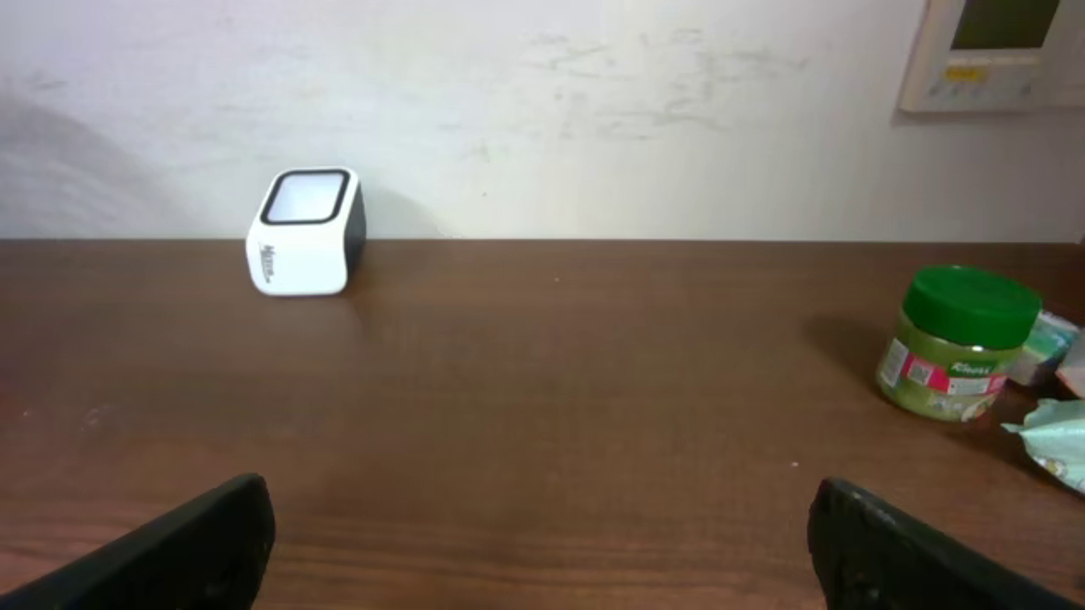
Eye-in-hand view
In the real world, the longest dimension of the green-lidded jar is about 99 mm.
